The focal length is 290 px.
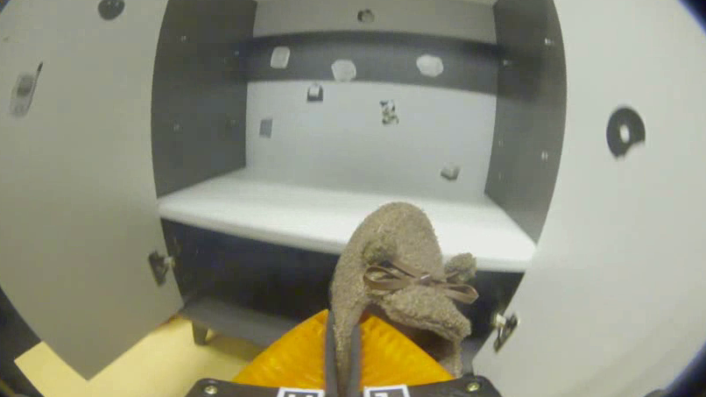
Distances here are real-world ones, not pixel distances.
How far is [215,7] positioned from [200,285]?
538 mm

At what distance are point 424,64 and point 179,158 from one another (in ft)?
1.490

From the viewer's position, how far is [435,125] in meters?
0.486

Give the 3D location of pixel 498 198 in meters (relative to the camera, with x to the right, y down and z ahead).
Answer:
(0.245, 0.001, 0.426)

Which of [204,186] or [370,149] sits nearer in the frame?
[204,186]

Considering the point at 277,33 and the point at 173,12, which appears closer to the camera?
the point at 173,12

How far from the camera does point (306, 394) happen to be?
2.49 inches

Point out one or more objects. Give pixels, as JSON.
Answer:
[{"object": "brown fuzzy shoe", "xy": [402, 269]}]

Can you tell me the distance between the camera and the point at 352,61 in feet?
1.532

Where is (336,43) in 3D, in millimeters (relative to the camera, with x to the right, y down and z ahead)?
(-27, -334, 458)

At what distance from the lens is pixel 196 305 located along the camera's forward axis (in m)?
0.355

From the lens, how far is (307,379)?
0.078 m

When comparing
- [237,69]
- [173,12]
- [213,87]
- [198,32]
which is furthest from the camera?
[237,69]

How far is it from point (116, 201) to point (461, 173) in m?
0.550

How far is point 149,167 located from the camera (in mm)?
280

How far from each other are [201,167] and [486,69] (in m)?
0.549

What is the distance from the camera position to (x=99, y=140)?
0.197 m

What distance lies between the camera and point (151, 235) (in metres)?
0.291
